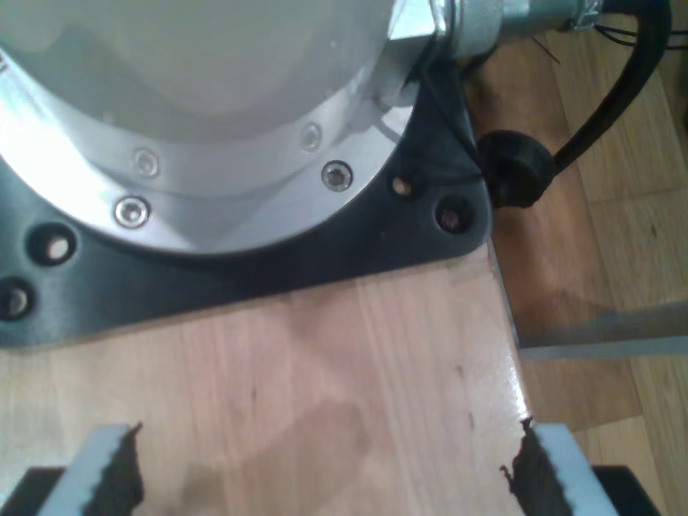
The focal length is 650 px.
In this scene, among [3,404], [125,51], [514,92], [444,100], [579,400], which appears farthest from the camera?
[514,92]

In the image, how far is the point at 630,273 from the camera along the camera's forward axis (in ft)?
3.266

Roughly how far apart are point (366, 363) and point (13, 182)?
10.4 centimetres

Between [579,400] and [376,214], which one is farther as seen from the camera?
[579,400]

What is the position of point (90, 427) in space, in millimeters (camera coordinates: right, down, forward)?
(-67, 43, 174)

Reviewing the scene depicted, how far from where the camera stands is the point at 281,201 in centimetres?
14.6

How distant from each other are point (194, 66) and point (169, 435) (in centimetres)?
12.5

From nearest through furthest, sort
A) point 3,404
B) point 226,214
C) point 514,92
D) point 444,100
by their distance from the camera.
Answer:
1. point 226,214
2. point 3,404
3. point 444,100
4. point 514,92

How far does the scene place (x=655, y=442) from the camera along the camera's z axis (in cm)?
97.6

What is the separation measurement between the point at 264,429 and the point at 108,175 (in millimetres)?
88

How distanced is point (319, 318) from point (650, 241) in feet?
3.117

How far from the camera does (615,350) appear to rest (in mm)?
515

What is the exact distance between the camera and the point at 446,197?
196 millimetres

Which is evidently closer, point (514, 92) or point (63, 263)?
point (63, 263)

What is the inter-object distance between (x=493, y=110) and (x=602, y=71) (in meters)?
0.200

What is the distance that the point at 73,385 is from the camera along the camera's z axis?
0.575ft

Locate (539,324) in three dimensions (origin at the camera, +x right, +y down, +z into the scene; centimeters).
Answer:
(28.4, 9.0, 96.4)

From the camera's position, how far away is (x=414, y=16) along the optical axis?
0.310 ft

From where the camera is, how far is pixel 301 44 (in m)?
0.080

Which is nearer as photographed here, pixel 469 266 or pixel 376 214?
pixel 376 214

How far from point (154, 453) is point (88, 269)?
0.052 m

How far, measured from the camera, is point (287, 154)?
115mm

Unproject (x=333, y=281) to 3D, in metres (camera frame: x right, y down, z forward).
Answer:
(-0.003, 0.005, 0.187)
